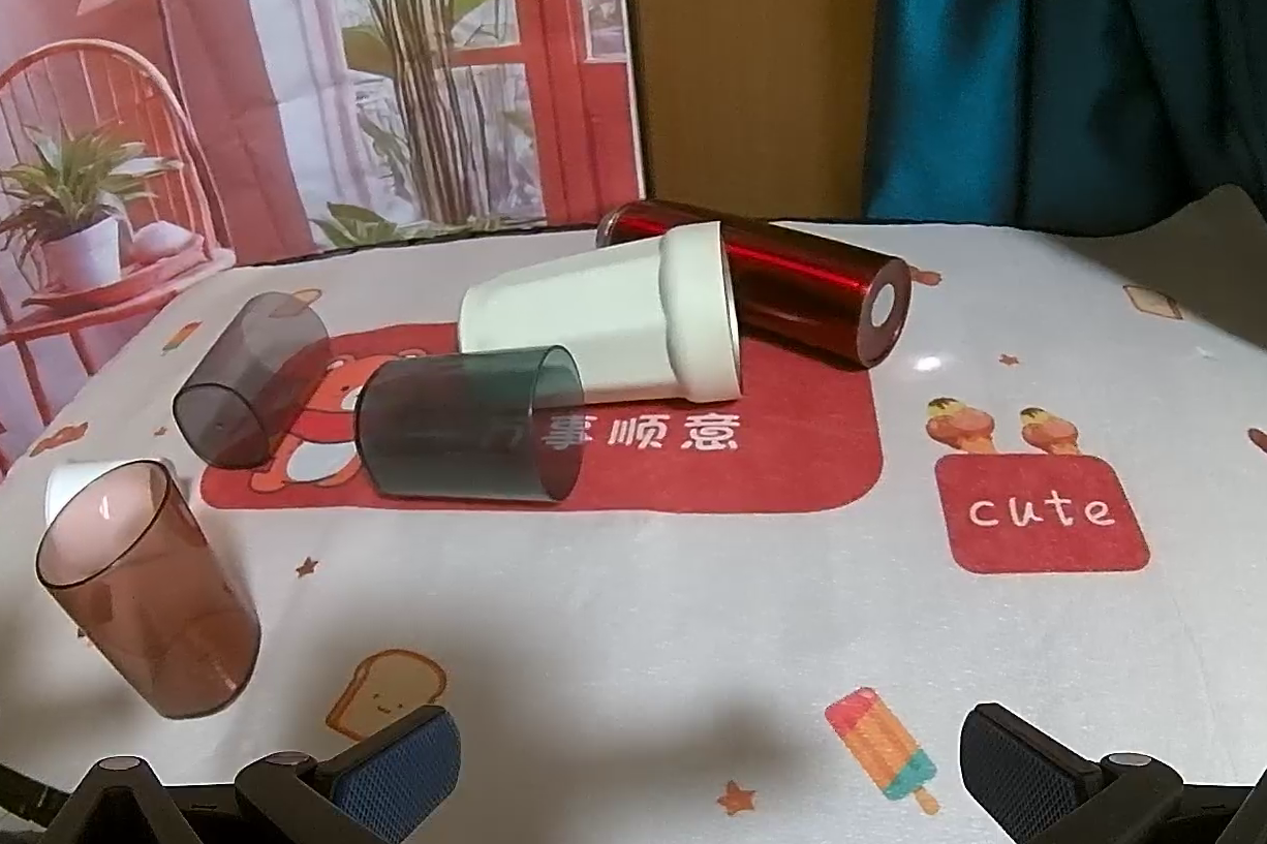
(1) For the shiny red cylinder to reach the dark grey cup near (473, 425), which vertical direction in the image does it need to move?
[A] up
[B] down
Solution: B
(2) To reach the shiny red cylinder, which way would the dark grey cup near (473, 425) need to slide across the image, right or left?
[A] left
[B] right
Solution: B
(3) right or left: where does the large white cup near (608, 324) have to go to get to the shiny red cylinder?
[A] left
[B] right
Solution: B
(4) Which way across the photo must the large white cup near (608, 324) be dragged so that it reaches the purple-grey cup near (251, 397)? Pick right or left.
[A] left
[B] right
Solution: A
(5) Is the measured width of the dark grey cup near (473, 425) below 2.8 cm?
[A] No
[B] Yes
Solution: A
